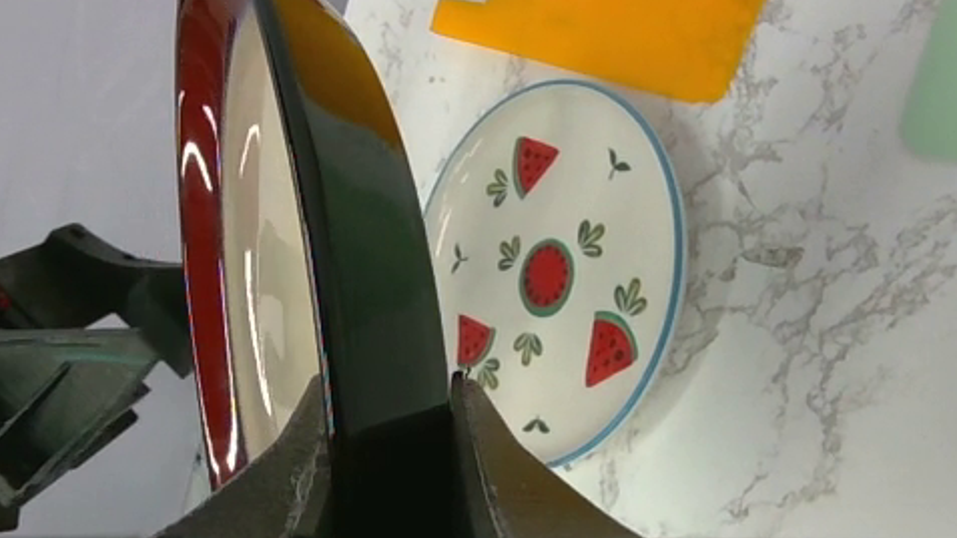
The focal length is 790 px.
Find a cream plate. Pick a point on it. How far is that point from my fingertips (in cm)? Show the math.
Where the fingertips would meet: at (403, 394), depth ≈ 14.9 cm
Cream plate: at (552, 211), depth ≈ 42.3 cm
Forward = object depth - fingertip depth = 42.3 - 14.9 = 27.4 cm
Right of the fingertips ≈ 7.7 cm
Down from the fingertips ≈ -6.0 cm
Distance = sqrt(forward^2 + right^2 + down^2) = sqrt(27.4^2 + 7.7^2 + (-6.0)^2) = 29.1 cm
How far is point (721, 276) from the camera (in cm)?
33.9
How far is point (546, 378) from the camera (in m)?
0.41
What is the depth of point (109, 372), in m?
0.28
